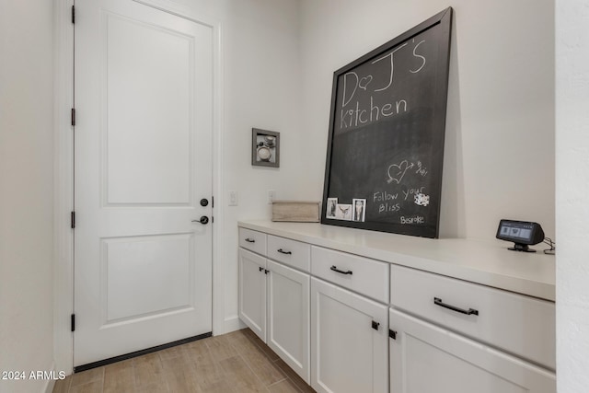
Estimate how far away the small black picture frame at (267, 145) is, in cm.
239.6
